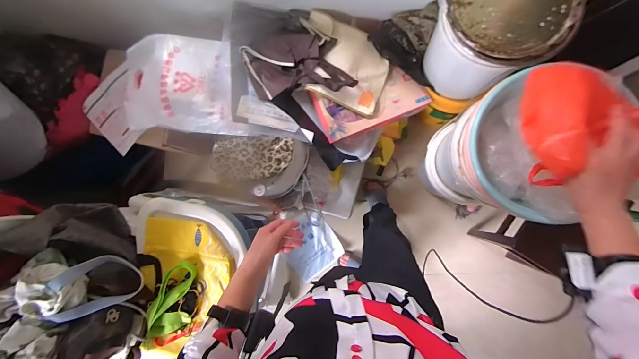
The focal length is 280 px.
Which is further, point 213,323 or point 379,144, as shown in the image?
point 379,144

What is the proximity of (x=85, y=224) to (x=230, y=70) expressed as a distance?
23.06 inches

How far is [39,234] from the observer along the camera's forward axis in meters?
0.598

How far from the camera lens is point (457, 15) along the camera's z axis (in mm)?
693

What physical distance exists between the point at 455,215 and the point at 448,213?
32 millimetres

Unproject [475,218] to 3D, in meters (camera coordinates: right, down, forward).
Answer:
(0.729, 0.185, 1.316)

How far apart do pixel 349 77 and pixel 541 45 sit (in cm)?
51.0

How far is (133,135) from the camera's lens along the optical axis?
3.193 ft

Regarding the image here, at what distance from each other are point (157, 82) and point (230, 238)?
0.630m

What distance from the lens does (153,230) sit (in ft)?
2.385

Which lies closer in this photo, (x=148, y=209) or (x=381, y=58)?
(x=148, y=209)

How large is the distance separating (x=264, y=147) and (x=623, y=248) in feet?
2.703

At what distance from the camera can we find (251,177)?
3.107 ft

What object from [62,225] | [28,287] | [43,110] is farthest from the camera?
[43,110]

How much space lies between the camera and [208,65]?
953 millimetres

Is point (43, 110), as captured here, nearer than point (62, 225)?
No

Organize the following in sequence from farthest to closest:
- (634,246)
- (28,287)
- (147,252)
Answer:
(147,252), (28,287), (634,246)

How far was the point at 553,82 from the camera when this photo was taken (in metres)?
0.454

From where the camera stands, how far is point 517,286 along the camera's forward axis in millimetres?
1207

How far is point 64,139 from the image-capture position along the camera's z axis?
3.650ft

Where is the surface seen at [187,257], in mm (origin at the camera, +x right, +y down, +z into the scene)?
(-331, 196, 706)

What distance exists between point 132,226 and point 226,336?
1.584ft

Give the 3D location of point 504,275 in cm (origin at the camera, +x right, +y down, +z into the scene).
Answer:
(81.6, 42.5, 124.2)
